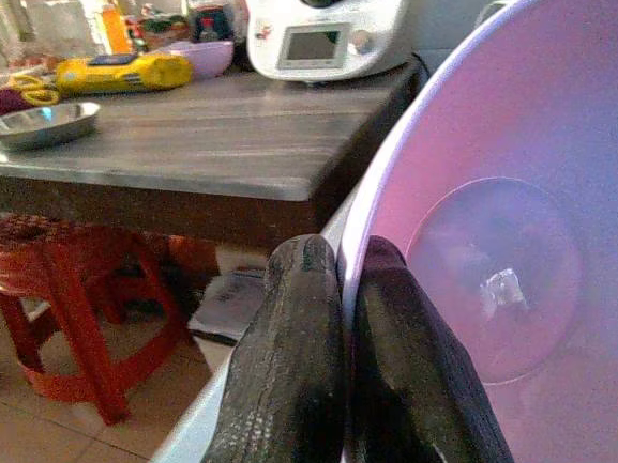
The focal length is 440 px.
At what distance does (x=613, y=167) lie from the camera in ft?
0.424

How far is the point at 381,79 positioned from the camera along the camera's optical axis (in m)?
0.734

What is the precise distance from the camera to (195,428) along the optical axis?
17.0cm

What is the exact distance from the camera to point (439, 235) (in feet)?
0.418

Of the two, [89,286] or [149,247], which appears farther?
[149,247]

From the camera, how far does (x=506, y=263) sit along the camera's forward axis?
0.133 m

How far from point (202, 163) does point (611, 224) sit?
390mm

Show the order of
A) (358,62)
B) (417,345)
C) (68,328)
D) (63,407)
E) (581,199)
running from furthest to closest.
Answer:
(63,407)
(68,328)
(358,62)
(581,199)
(417,345)

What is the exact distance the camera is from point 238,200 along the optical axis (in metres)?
0.437

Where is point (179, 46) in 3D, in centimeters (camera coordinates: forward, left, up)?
(95.6, 28.6, 41.0)

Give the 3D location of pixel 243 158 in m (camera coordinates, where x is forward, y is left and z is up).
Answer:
(0.456, 0.068, 0.077)

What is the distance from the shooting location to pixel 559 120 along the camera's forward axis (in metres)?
0.122

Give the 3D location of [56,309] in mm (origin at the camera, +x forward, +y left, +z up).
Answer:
(888, 518, -160)

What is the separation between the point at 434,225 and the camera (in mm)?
127

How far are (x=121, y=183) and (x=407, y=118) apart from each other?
1.465ft

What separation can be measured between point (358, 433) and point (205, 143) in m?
0.487

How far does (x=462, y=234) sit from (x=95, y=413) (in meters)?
1.157

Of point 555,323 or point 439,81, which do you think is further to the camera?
point 555,323

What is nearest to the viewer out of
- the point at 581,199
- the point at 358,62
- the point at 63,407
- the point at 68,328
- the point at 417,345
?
the point at 417,345

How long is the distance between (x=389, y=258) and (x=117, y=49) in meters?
1.078

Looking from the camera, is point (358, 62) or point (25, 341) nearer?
point (358, 62)

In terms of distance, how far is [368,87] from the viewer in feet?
2.282

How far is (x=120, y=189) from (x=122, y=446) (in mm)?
723
